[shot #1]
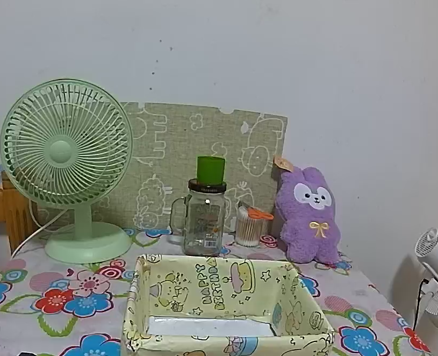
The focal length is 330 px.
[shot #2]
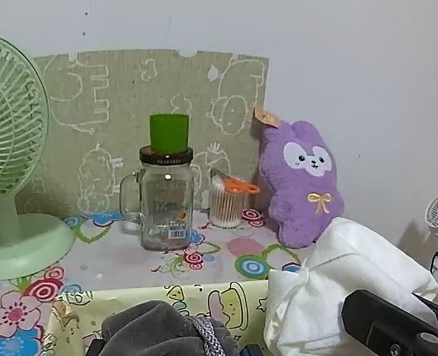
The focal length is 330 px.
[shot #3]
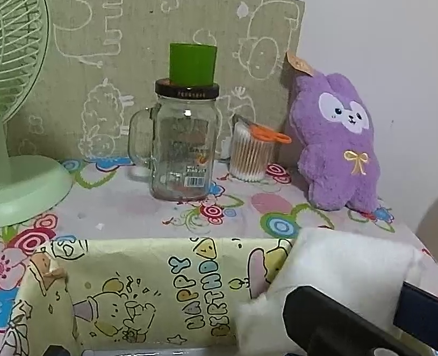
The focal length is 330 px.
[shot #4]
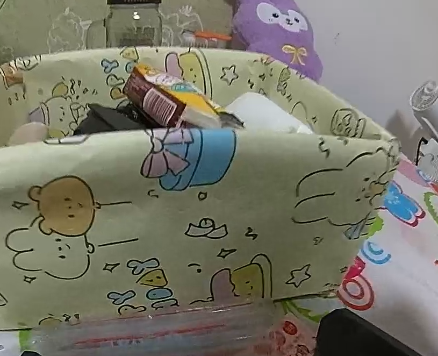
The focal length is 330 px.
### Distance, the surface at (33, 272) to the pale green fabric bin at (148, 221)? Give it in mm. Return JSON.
{"result_mm": 46}

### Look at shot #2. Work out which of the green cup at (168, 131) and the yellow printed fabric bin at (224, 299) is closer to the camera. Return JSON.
{"result": "yellow printed fabric bin"}

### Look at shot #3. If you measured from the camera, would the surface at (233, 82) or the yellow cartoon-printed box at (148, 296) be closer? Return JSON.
{"result": "yellow cartoon-printed box at (148, 296)"}

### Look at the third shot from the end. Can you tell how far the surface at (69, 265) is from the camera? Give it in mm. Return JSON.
{"result_mm": 402}

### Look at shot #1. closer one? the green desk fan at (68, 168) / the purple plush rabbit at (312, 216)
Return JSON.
{"result": "green desk fan"}

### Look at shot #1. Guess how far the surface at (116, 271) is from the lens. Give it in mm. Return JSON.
{"result_mm": 528}

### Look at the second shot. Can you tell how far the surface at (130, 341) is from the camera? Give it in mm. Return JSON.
{"result_mm": 92}

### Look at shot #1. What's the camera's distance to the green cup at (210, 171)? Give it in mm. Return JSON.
{"result_mm": 603}

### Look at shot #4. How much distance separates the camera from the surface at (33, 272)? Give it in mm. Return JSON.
{"result_mm": 101}

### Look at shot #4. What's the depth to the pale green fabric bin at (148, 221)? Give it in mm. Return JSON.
{"result_mm": 108}

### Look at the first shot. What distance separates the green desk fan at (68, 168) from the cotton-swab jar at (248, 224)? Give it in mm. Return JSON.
{"result_mm": 379}

